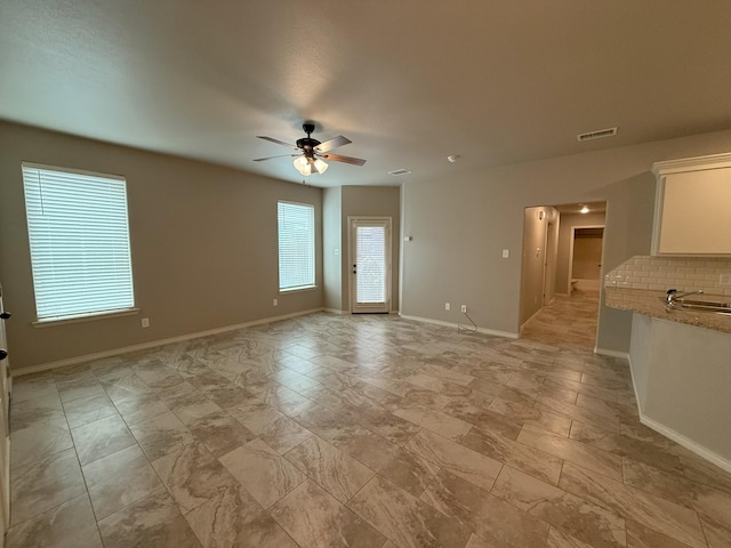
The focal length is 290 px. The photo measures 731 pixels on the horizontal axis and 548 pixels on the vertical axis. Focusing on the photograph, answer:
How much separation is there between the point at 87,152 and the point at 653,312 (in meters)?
5.99

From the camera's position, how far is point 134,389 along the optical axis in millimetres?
2881

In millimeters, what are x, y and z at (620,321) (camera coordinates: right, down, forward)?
(3305, 614, 3746)

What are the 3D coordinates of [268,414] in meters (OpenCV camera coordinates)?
(-0.82, 1.20, 2.47)

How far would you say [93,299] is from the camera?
142 inches

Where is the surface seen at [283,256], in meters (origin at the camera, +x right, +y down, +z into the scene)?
(-1.64, -0.36, 5.80)

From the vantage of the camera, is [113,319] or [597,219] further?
[597,219]

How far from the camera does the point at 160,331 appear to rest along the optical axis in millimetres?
4172

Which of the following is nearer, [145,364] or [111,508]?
[111,508]

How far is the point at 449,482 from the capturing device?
1753 millimetres

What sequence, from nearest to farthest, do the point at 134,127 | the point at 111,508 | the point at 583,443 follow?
1. the point at 111,508
2. the point at 583,443
3. the point at 134,127

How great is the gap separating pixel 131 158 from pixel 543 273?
7.74 metres

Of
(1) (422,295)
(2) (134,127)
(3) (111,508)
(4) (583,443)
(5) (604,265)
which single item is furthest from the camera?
(1) (422,295)

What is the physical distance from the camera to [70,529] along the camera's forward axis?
1466mm

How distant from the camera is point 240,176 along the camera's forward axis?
4.96m

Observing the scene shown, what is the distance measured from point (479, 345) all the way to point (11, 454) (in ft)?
15.2

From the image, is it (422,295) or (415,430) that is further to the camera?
(422,295)

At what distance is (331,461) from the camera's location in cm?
193

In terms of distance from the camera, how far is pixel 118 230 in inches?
147

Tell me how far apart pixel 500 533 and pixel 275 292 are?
495cm

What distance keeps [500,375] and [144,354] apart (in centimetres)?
446

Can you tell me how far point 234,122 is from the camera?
298 centimetres

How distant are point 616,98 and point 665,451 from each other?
277cm
